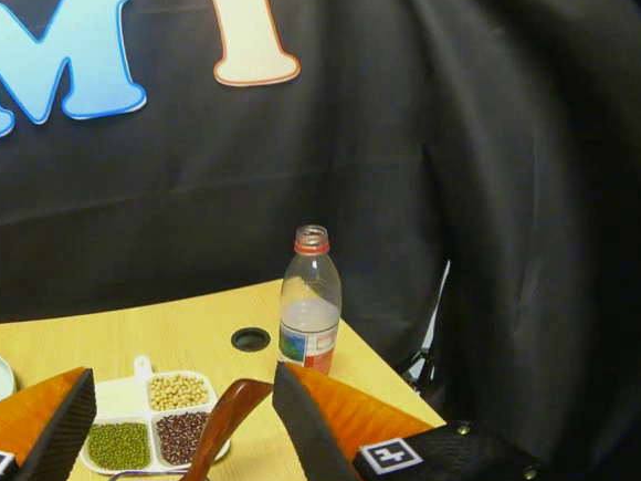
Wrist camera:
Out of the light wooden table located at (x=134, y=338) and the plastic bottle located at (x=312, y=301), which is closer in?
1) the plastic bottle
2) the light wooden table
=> 1
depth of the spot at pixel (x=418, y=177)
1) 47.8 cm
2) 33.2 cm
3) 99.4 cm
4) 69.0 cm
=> 4
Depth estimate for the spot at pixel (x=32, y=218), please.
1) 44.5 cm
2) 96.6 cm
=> 1
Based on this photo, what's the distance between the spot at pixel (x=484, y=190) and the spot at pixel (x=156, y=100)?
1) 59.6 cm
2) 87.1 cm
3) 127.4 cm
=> 1
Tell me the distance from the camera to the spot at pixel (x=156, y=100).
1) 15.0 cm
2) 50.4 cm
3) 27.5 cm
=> 2
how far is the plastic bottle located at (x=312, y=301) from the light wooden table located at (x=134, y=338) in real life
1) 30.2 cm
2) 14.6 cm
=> 1
